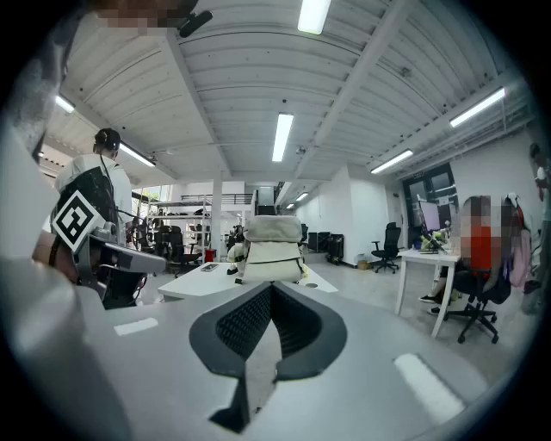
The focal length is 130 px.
In terms of distance to the camera, which is greater: the spot at pixel (246, 180) or the backpack at (270, 249)? Answer in a sentence.
Comparing the spot at pixel (246, 180) with the backpack at (270, 249), the object at greater depth is the spot at pixel (246, 180).

Does the camera see the spot at pixel (179, 114) from a shorter distance than the spot at pixel (195, 166)?
yes

Which one is farther, camera-wise: the spot at pixel (318, 158) or the spot at pixel (259, 232)? Answer in a sentence.
Comparing the spot at pixel (259, 232) and the spot at pixel (318, 158), the more distant object is the spot at pixel (318, 158).

